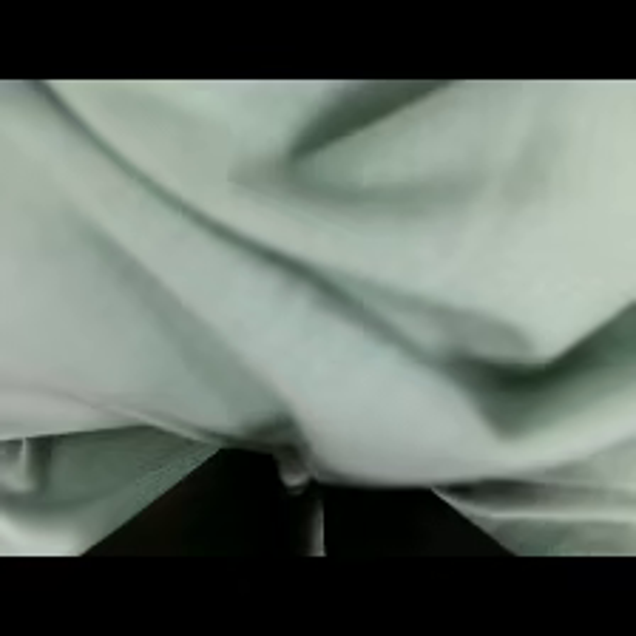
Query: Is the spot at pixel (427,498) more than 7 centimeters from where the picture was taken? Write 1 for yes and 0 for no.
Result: 1
